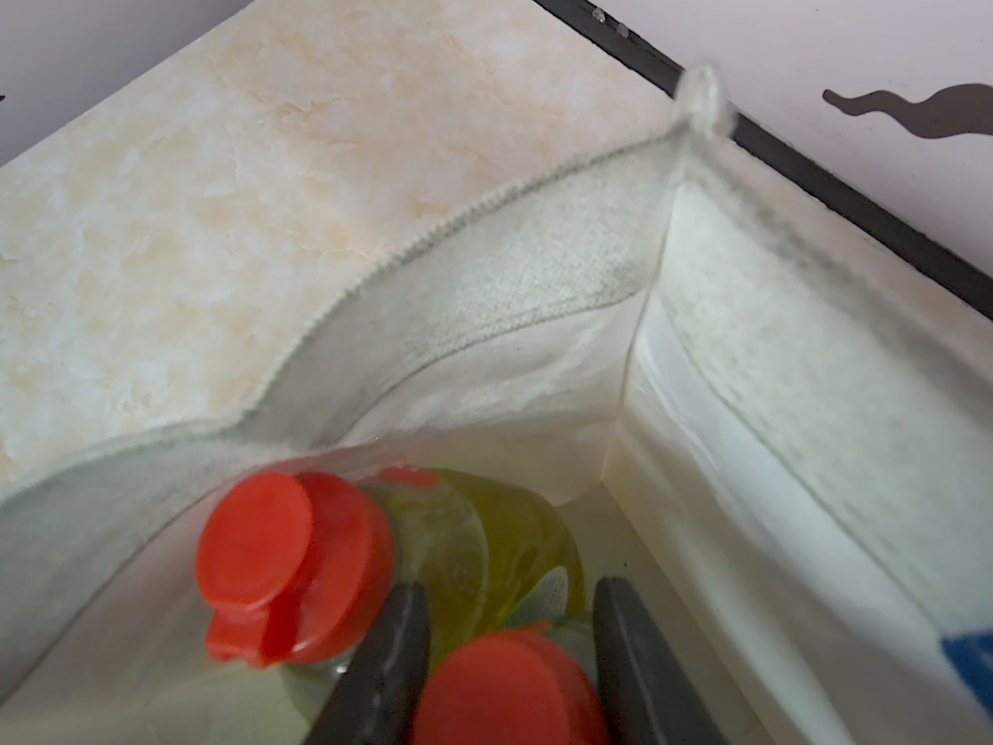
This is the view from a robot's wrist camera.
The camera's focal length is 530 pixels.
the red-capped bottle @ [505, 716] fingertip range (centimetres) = 2.8
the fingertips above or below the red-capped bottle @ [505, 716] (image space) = above
